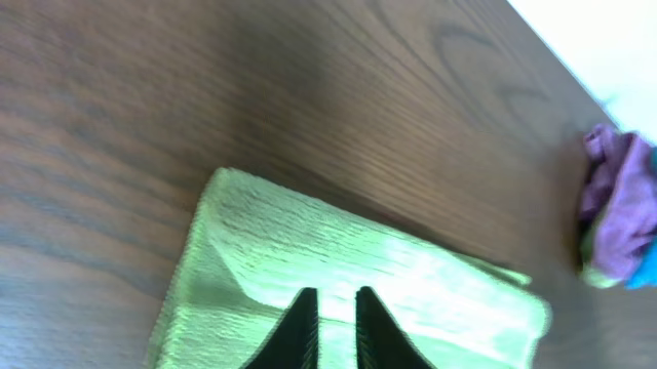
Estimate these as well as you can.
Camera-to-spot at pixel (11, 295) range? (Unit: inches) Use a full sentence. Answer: The camera is separated from the spot at pixel (11, 295) by 5.2 inches.
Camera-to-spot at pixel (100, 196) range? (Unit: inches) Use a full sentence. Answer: The camera is separated from the spot at pixel (100, 196) by 5.9 inches.
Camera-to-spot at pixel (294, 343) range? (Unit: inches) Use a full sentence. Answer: The camera is separated from the spot at pixel (294, 343) by 2.9 inches.
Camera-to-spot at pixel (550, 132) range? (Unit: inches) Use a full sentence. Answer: The camera is separated from the spot at pixel (550, 132) by 15.2 inches.
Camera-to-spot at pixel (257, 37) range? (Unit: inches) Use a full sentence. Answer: The camera is separated from the spot at pixel (257, 37) by 7.6 inches.
